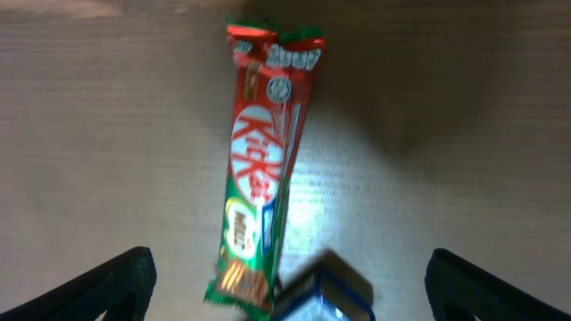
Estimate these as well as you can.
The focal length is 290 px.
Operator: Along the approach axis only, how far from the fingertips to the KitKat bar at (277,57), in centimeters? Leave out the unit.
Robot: 4.2
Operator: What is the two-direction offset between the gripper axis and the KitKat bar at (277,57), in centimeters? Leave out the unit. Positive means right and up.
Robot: (-0.3, 5.9)
